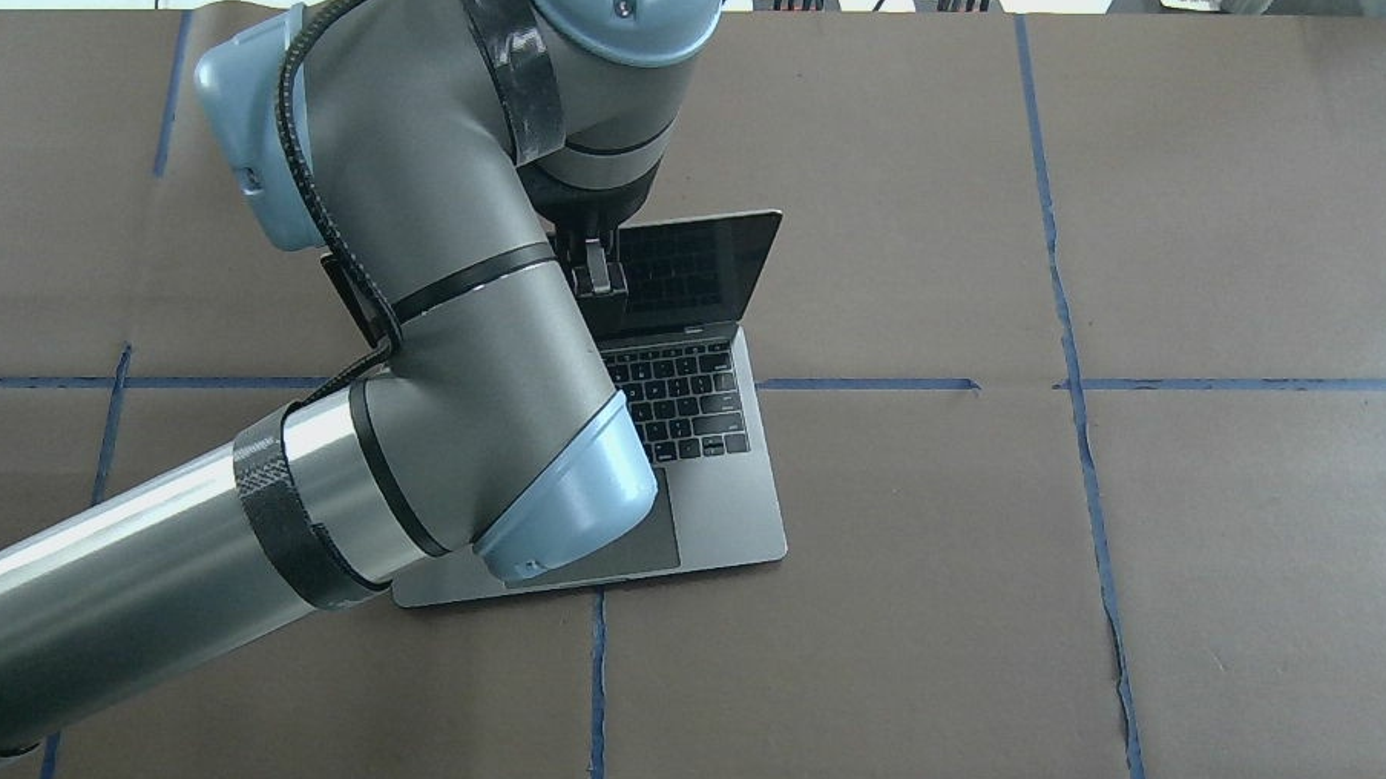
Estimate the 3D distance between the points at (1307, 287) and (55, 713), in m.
1.005
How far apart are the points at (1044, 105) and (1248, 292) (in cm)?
25.2
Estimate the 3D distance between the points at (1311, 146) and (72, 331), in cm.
111.7
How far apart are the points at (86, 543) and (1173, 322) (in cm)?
87.1
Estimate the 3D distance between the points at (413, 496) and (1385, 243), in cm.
96.3
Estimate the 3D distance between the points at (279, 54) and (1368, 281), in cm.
96.0
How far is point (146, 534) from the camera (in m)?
0.393
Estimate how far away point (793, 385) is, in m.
0.897
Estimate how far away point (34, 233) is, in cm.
94.0
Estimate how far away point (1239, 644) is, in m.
0.821
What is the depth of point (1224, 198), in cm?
97.4
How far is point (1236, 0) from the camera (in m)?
1.074
